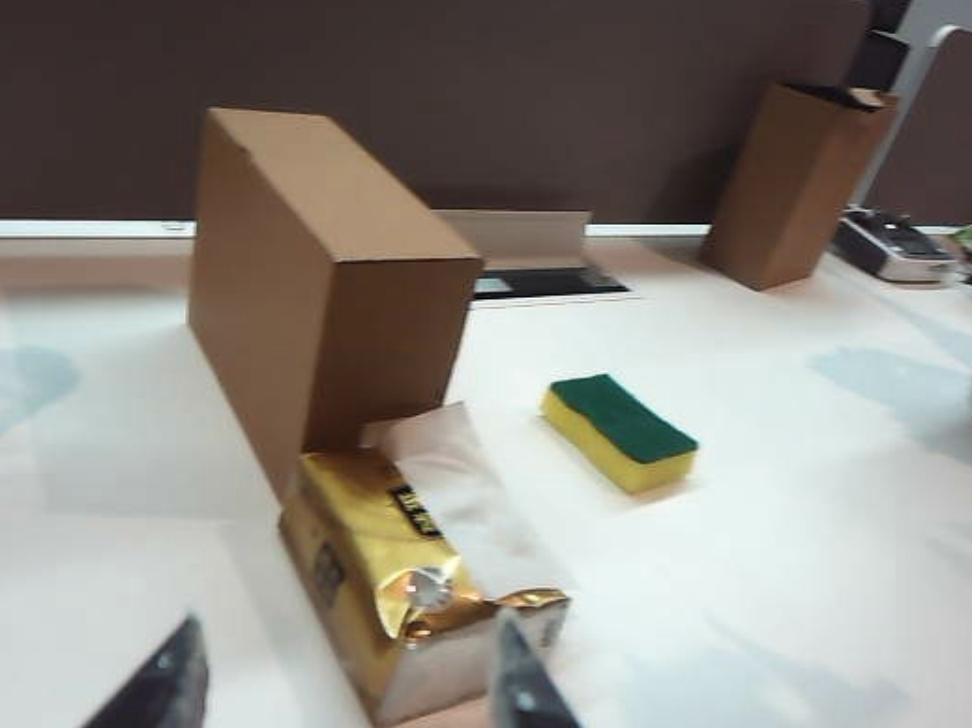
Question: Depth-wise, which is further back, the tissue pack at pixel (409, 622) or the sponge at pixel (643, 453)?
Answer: The sponge

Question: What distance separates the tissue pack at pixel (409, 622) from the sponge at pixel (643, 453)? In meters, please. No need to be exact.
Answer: Approximately 0.28 m

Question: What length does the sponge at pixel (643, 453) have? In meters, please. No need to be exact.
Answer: Approximately 0.12 m

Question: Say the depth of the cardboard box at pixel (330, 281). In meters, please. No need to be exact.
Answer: Approximately 0.43 m

